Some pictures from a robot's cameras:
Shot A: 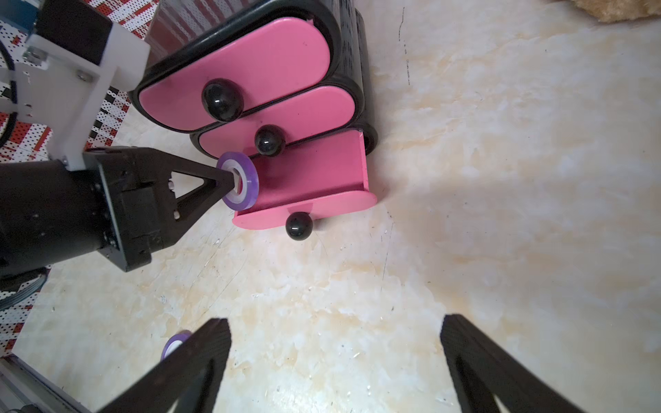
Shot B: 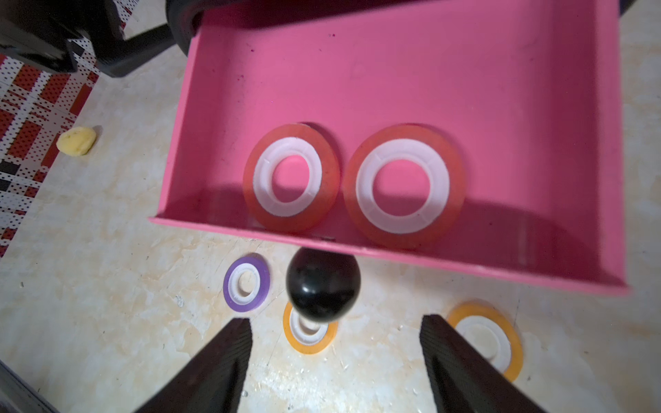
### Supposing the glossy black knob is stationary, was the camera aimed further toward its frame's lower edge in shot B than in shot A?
no

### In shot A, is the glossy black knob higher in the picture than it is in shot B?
yes

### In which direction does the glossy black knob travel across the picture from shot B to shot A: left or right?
left

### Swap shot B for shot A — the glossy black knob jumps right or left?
left

